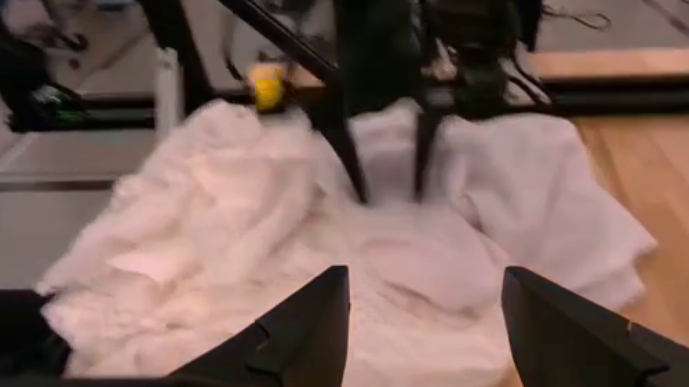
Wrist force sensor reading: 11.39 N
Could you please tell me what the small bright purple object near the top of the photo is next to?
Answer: It's yellow, not purple, and is beside dark equipment.
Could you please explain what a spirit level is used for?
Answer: A spirit level is used to check whether a surface is perfectly horizontal or vertical.
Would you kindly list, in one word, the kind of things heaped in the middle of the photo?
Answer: Cloths
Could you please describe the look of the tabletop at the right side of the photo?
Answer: It has a light brown, wood-like look.
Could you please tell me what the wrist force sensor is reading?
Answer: The wrist force sensor is reading 11.39 N.
